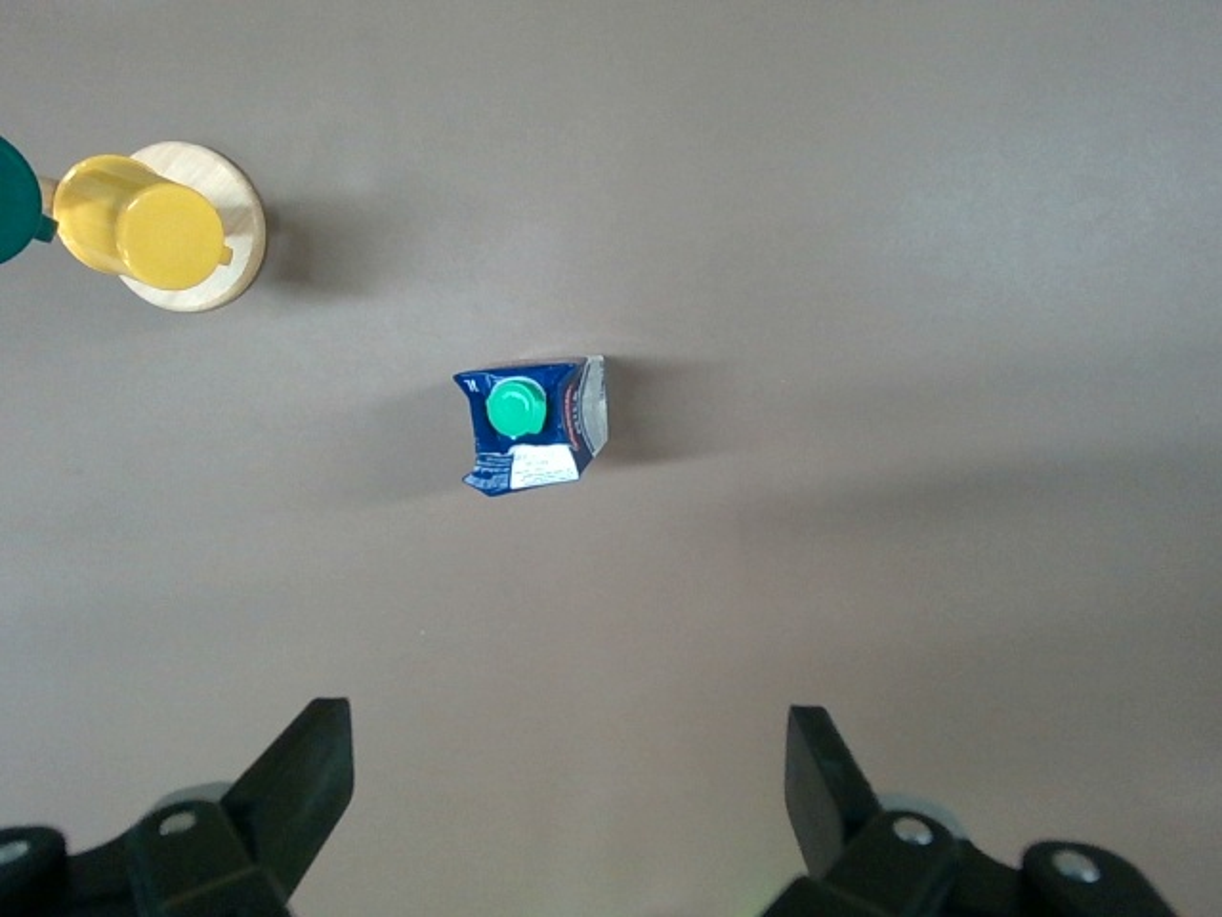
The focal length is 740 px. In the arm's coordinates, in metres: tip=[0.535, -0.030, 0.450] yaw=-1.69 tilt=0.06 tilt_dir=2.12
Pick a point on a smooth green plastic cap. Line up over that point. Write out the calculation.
Smooth green plastic cap: pixel (516, 400)
Going straight down, the gripper lands at: (632, 471)
Error right in the picture: about -0.055 m
Error up in the picture: about 0.068 m
Picture right, in the arm's axes = (cos(yaw), sin(yaw)) = (cos(-1.69), sin(-1.69)) = (-0.119, -0.993)
Picture up, in the arm's axes = (-sin(yaw), cos(yaw)) = (0.993, -0.119)
Move = error right * picture right + error up * picture up = -0.055 * (-0.119, -0.993) + 0.068 * (0.993, -0.119) = (0.074, 0.047) m
New position = tip + move = (0.535, -0.030) + (0.074, 0.047) = (0.609, 0.017) m
Distance to move = sqrt(0.074^2 + 0.047^2) = 0.088 m
Lined up already (within 0.02 m)? 0.088 >= 0.02, so no
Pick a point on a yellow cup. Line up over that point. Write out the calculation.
Yellow cup: pixel (134, 224)
Going straight down, the gripper lands at: (632, 471)
Error right in the picture: about -0.286 m
Error up in the picture: about 0.176 m
Picture right, in the arm's axes = (cos(yaw), sin(yaw)) = (cos(-1.69), sin(-1.69)) = (-0.119, -0.993)
Picture up, in the arm's axes = (-sin(yaw), cos(yaw)) = (0.993, -0.119)
Move = error right * picture right + error up * picture up = -0.286 * (-0.119, -0.993) + 0.176 * (0.993, -0.119) = (0.209, 0.263) m
New position = tip + move = (0.535, -0.030) + (0.209, 0.263) = (0.744, 0.233) m
Distance to move = sqrt(0.209^2 + 0.263^2) = 0.336 m
Lined up already (within 0.02 m)? 0.336 >= 0.02, so no
